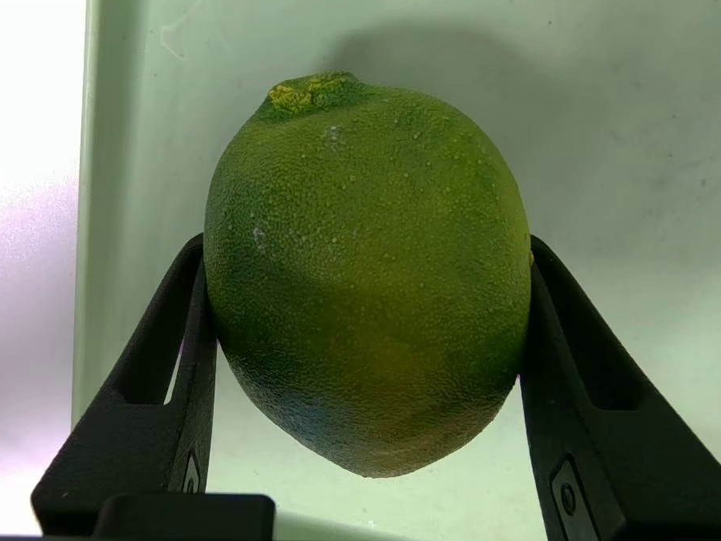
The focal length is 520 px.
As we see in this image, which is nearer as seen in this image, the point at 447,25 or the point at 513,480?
the point at 447,25

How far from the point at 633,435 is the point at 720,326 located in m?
0.10

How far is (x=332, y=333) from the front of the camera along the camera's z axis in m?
0.09

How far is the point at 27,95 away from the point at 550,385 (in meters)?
0.14

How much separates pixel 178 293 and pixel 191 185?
0.04 meters

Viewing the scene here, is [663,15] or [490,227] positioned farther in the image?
[663,15]

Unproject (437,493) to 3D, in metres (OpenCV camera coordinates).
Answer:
(0.028, 0.083, 0.195)

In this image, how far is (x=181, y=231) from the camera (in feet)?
0.46

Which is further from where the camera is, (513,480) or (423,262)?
(513,480)

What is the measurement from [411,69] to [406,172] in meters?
0.05

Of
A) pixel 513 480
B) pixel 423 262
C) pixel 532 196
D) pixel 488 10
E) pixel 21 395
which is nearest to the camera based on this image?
pixel 423 262

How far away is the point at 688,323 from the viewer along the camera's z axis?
0.16 m

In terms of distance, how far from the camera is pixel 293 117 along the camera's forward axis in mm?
95

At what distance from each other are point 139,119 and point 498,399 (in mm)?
105

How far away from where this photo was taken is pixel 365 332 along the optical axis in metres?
0.09

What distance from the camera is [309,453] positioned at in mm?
183

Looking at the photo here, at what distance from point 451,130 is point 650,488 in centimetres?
6.2

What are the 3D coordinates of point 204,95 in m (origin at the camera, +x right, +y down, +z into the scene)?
(-0.038, -0.043, 0.123)

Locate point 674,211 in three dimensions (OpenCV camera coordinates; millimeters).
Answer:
(82, -15, 142)

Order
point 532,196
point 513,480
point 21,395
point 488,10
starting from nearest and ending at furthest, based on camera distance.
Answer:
point 488,10
point 532,196
point 21,395
point 513,480

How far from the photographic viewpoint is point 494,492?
0.20m

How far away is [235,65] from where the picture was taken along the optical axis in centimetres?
12.0

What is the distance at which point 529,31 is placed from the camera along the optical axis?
0.12 metres
